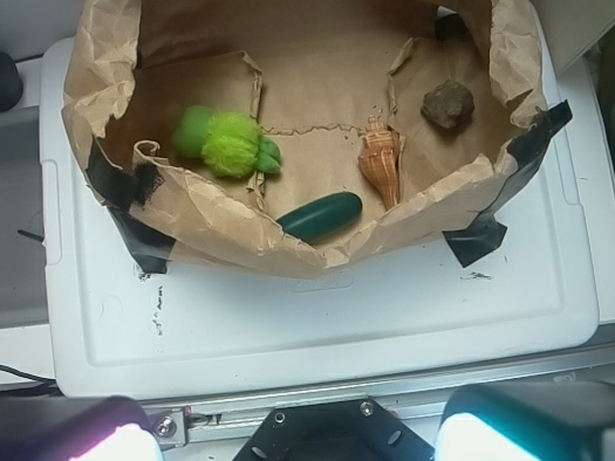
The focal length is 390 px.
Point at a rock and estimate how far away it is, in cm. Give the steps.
Position in the image: (446, 107)
Endpoints: (431, 123), (466, 88)
Apparent size = √((466 − 431)² + (123 − 88)²) = 49 px
True size ≈ 3.4 cm
Depth = focal length × true size ÷ apparent size = 390 × 3.4 ÷ 49 = 27.1 cm
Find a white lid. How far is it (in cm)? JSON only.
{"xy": [313, 316], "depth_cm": 28.7}
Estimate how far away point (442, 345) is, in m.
0.284
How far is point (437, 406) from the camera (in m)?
0.279
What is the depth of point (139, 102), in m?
0.300
